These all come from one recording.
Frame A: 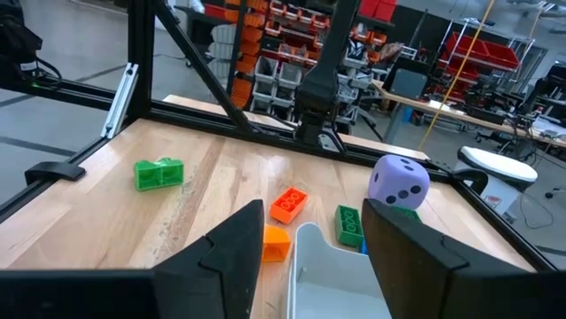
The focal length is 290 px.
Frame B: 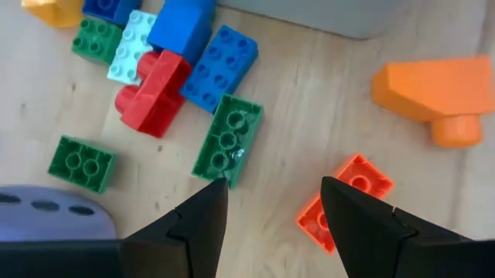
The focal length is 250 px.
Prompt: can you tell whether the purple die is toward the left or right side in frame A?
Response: Right.

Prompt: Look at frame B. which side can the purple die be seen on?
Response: Left.

